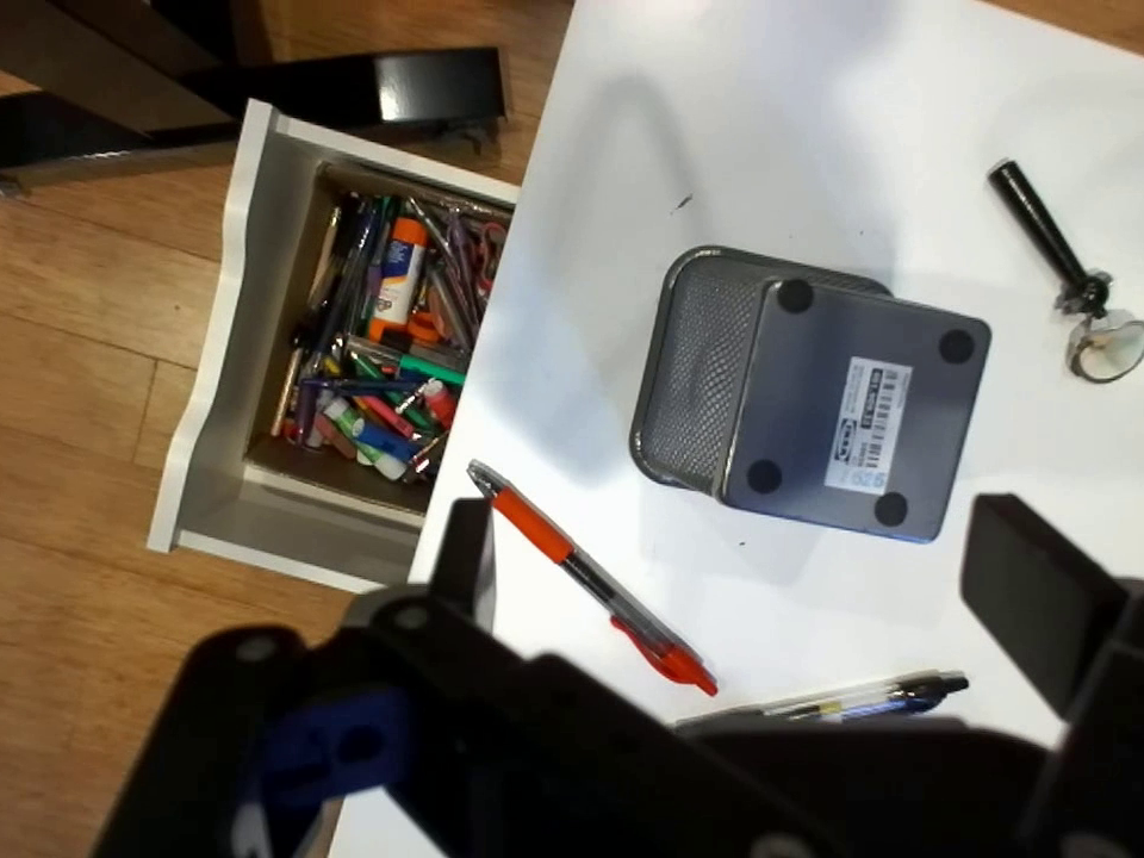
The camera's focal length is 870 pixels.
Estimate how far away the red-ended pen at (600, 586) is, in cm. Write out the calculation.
Actual span ~ 14.3 cm
Opposite edges: (474, 461), (710, 695)
Span in the image = sqrt((710 - 474)**2 + (695 - 461)**2) = 332 px
Distance from the camera = focal length * actual span / span in the image = 870 * 14.3 / 332 = 37.5 cm
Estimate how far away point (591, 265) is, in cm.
35.4
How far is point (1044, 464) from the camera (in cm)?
36.7
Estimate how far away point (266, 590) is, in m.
1.164
